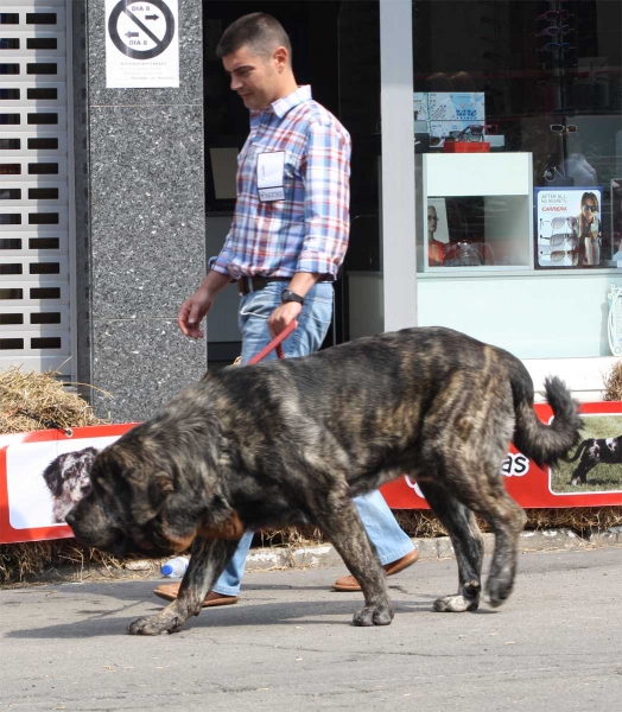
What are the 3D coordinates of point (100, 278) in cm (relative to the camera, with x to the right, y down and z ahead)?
(-126, -46, 1610)

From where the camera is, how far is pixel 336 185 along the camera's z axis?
11070 mm

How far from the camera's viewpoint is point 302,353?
1129cm

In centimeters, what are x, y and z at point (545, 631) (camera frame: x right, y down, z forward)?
(90, 106, 1038)

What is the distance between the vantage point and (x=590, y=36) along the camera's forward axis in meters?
18.5

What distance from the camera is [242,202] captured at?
11.5 m

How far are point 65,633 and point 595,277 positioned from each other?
8122 mm

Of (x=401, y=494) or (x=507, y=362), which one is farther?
(x=401, y=494)

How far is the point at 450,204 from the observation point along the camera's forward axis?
17817 mm

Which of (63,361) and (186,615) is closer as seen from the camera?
(186,615)

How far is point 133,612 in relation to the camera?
11719 mm

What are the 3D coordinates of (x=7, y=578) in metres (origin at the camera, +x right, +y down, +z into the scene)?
(-1.47, 1.08, 13.05)

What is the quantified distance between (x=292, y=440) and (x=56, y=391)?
12.1 feet

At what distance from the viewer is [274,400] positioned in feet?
33.2

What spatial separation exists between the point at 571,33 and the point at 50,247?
3931 millimetres

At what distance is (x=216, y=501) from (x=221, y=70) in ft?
43.6

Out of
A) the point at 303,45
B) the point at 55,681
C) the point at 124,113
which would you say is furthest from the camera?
the point at 303,45

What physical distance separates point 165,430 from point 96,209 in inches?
241

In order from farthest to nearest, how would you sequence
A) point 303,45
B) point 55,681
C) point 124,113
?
1. point 303,45
2. point 124,113
3. point 55,681

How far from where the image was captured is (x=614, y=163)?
18473 millimetres

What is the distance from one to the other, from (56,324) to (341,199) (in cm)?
652

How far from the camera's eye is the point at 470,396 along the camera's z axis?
10571 mm

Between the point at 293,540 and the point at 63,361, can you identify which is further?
the point at 63,361
